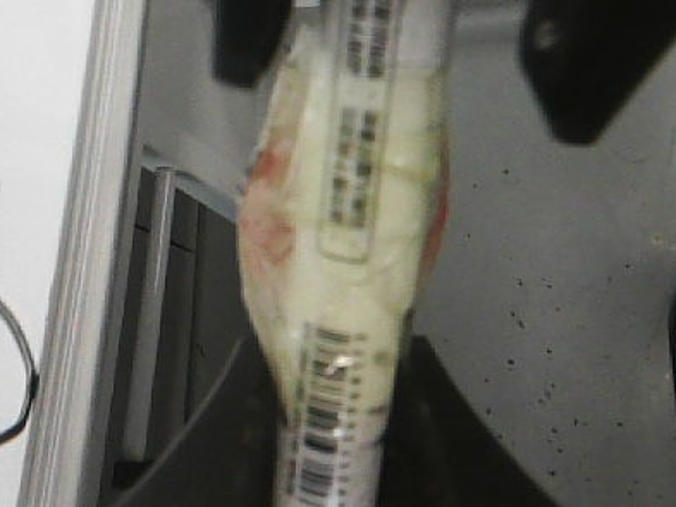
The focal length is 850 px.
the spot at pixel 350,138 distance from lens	85 millimetres
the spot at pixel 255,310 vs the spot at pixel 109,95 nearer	The spot at pixel 255,310
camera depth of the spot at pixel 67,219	283 millimetres
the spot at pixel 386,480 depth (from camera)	104 millimetres
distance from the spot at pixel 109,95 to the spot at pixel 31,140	32 millimetres
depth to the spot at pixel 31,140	277 millimetres
